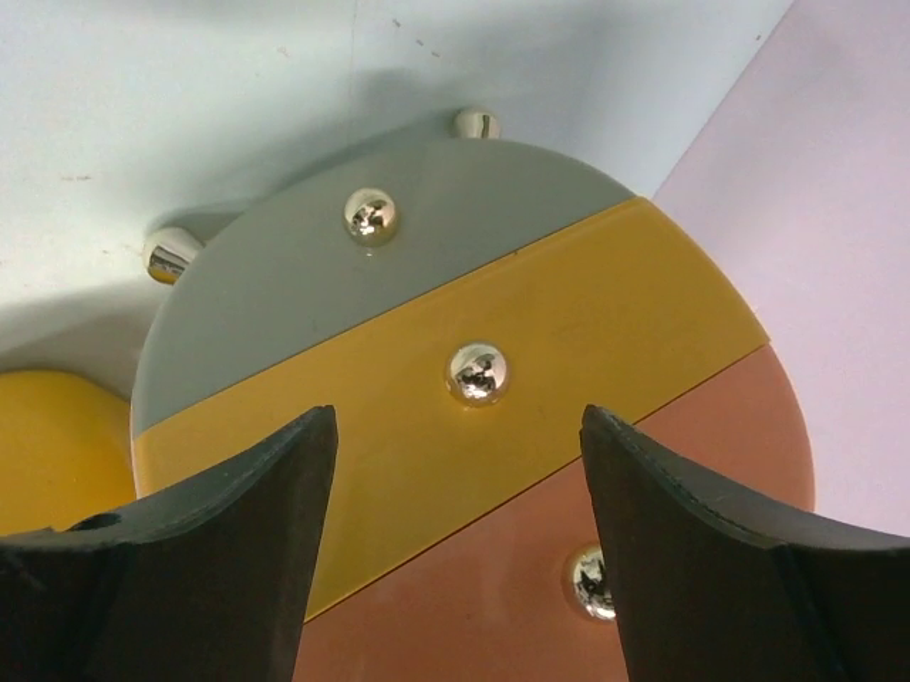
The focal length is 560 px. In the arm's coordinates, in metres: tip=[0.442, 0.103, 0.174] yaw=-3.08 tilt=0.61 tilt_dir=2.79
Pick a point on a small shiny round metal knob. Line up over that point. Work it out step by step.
Small shiny round metal knob: at (371, 213)
Where the gripper would land: (234, 77)
Gap right in the picture ≈ 0.019 m
Gap up in the picture ≈ -0.024 m
Picture right, in the arm's axes = (cos(yaw), sin(yaw)) = (cos(-3.08), sin(-3.08)) = (-0.998, -0.062)
Picture up, in the arm's axes = (-sin(yaw), cos(yaw)) = (0.062, -0.998)
Move = gap right × picture right + gap up × picture up = 0.019 × (-0.998, -0.062) + (-0.024) × (0.062, -0.998) = (-0.020, 0.023) m
Target = tip + move = (0.442, 0.103) + (-0.020, 0.023) = (0.422, 0.126) m
Distance to move = √((-0.020)² + 0.023²) = 0.030 m
Lined up already (within 0.02 m)? 0.030 ≥ 0.02, so no
